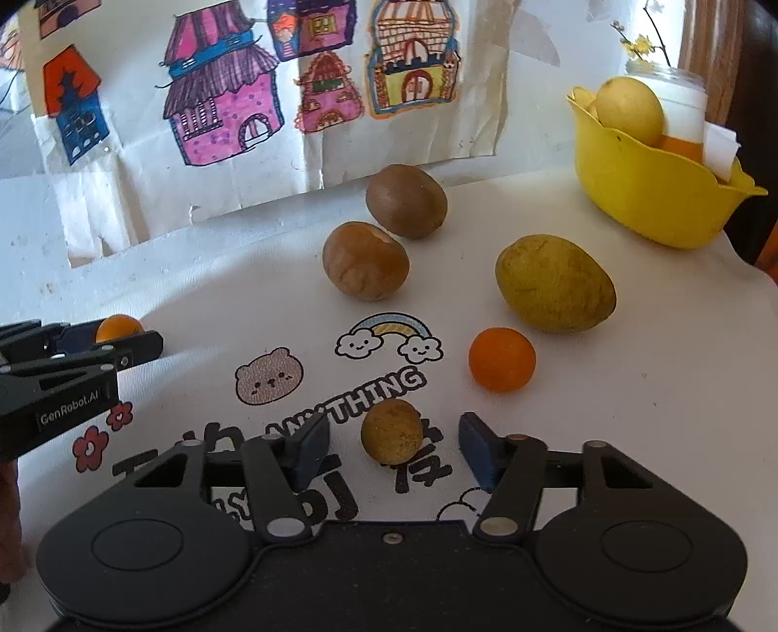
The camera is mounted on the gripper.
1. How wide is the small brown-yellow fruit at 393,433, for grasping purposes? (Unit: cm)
About 2.6cm.
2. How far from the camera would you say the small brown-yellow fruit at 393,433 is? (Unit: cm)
I'd say 14.6cm.
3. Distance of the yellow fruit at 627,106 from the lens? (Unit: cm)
Approximately 18.4cm.
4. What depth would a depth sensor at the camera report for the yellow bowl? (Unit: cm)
Close to 21.4cm.
